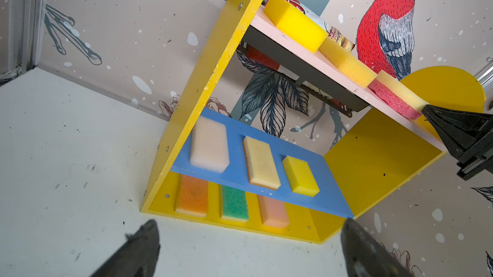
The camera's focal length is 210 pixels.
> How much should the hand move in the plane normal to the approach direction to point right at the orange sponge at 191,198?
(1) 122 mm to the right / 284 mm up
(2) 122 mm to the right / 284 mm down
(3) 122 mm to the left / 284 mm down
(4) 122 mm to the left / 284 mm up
3
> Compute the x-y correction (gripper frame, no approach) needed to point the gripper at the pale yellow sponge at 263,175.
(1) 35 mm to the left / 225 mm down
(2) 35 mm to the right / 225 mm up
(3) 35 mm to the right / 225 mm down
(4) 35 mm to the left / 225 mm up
3
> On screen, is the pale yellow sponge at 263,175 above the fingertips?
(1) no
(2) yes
2
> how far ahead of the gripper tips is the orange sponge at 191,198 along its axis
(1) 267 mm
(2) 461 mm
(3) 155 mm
1
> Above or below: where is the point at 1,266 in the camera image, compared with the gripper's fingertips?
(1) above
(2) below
2
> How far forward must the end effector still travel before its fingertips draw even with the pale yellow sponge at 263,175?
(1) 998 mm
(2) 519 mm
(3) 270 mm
3
